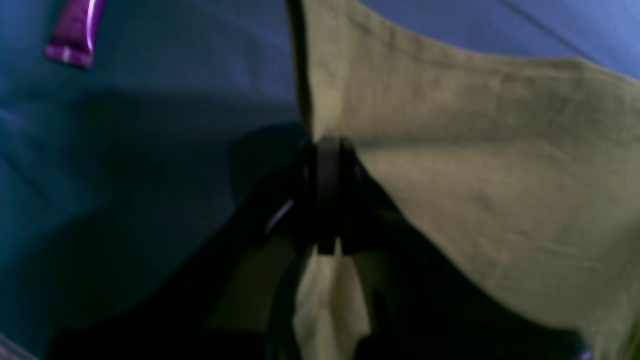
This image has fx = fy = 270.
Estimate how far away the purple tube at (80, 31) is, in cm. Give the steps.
Actual span: about 2.0 cm
Opposite edges: (55, 27), (96, 34)
Span in the image = sqrt((96 - 55)^2 + (34 - 27)^2) = 42 px
Distance = focal length * actual span / span in the image = 270 * 2.0 / 42 = 12.9 cm
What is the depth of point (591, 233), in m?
0.181
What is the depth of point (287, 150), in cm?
15.4
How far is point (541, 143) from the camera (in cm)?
17.9
